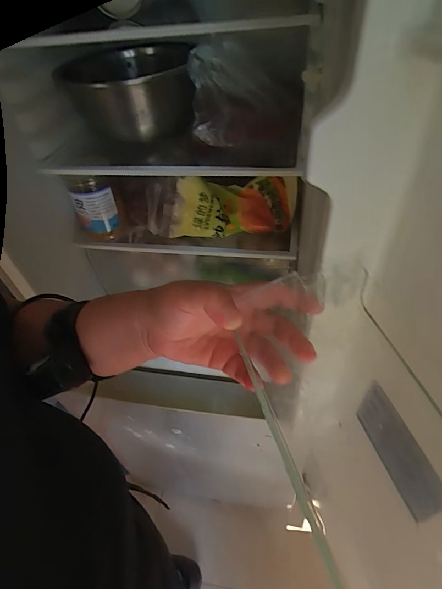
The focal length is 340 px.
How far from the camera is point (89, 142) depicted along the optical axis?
57.3cm

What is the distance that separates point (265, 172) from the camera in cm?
45.0

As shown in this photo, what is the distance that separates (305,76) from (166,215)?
13.58 inches

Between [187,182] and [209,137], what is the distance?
0.084 m

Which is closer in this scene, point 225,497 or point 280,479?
point 280,479

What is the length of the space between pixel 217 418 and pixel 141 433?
0.225 meters

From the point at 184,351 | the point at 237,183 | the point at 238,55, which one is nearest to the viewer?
the point at 184,351

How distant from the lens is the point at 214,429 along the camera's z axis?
647 millimetres

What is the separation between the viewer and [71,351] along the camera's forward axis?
0.293m

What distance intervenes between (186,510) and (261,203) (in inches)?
40.47

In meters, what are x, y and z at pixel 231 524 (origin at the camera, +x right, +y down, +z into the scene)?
(0.035, 0.751, 1.100)

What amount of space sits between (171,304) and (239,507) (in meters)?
1.124

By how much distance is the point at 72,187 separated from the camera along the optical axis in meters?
0.548

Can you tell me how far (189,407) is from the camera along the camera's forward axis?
59.8cm

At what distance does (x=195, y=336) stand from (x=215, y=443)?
1.662 feet

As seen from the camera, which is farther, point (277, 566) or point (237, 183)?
point (277, 566)

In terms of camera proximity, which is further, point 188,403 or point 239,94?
point 188,403

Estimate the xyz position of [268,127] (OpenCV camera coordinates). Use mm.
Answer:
(70, -247, 499)

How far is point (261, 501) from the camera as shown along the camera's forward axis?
3.341 feet

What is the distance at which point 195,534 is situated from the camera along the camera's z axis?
107.9 centimetres

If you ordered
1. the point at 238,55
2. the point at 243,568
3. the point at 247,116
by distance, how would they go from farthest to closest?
the point at 243,568, the point at 247,116, the point at 238,55

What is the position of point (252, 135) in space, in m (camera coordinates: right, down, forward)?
(0.045, -0.231, 0.490)

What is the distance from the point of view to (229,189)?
592 mm
